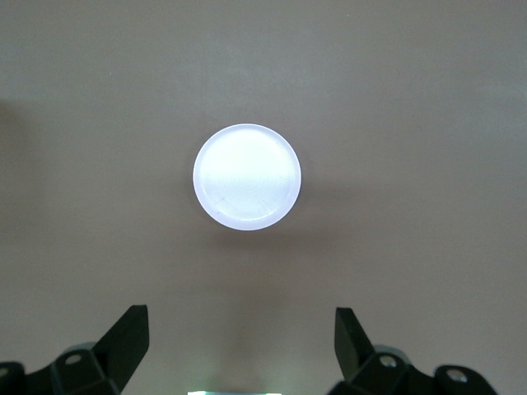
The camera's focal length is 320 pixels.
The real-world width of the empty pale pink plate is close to 18.3 centimeters.
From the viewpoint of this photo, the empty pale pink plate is 55.2 centimeters away.
